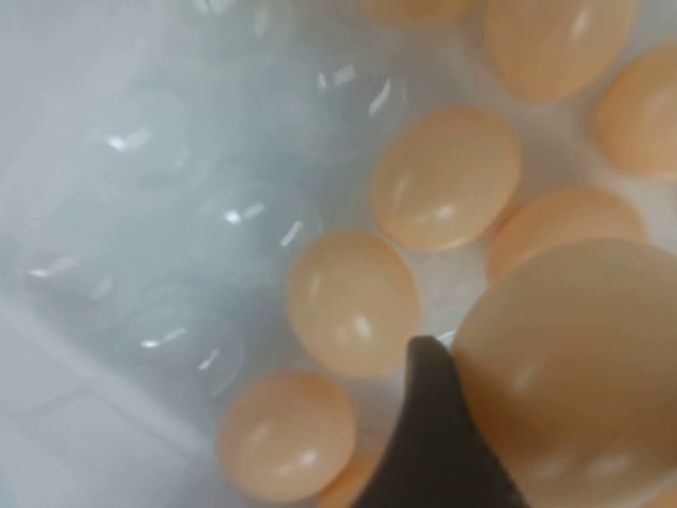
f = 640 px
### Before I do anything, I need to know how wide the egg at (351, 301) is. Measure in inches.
Something like 1.8 in.

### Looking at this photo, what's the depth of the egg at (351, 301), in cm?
I'd say 21.0 cm.

